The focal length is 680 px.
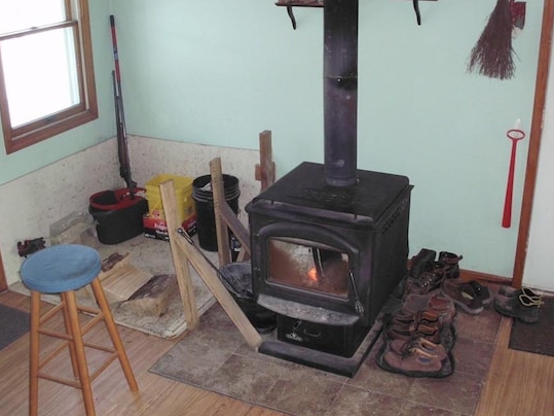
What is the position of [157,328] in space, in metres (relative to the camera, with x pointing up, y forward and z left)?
(-0.63, 3.57, 0.62)

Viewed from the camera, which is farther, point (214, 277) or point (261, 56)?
point (261, 56)

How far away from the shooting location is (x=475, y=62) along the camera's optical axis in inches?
141

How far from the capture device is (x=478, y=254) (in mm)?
3931

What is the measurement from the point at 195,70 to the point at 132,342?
1779 mm

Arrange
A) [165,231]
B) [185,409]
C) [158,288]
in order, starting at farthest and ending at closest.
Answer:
[165,231]
[158,288]
[185,409]

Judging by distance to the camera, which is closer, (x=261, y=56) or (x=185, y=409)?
(x=185, y=409)

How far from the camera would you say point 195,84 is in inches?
172

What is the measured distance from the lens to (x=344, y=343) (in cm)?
325

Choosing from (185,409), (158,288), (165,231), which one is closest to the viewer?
(185,409)

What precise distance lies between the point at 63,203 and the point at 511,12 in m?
2.83

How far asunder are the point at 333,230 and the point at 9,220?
6.50ft

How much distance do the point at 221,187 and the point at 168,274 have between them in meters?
0.70

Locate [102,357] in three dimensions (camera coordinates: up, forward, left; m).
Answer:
(-0.74, 3.37, 0.86)

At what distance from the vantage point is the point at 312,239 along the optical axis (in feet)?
10.1

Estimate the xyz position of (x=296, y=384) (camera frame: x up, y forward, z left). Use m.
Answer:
(-0.81, 3.17, -0.09)

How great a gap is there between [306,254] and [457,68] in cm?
132

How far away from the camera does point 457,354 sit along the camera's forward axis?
3.37 m

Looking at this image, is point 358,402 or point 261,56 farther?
point 261,56

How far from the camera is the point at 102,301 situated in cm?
283

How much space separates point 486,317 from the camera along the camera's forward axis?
3.67 meters

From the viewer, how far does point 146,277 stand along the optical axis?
391 cm

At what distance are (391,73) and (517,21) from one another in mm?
701
